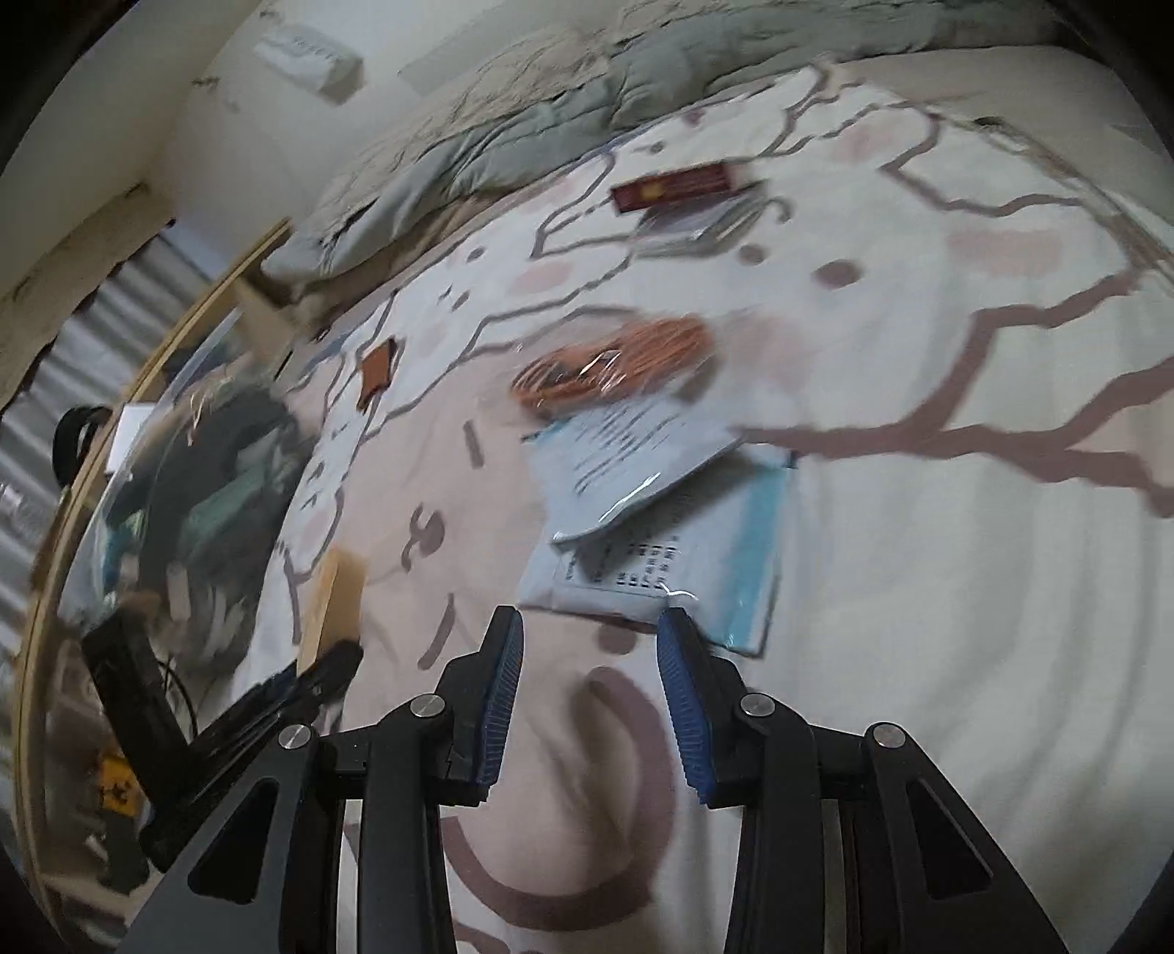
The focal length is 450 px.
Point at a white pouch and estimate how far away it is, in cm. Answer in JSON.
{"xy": [624, 447], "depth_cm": 16.5}
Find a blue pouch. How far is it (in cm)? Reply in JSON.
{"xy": [690, 566], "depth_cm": 13.2}
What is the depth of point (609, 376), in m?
0.19
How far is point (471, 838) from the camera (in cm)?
11.1
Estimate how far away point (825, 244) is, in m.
0.18
